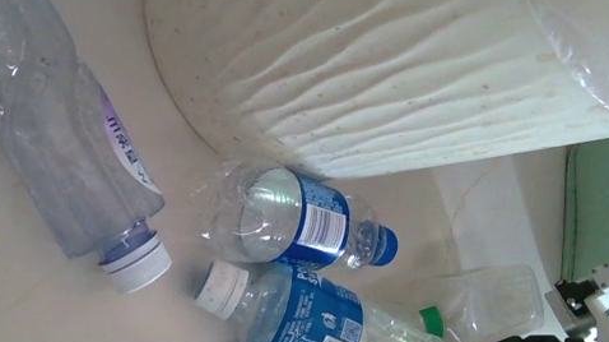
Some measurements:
The gripper's maximum opening is 3 cm. Is the small bottle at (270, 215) too wide to go between the fingers?
A) Yes
B) No
A
Direction check: does moving the hard blue cap at (386, 249) to the small bottle mean going left or right in the image?
A) right
B) left
B
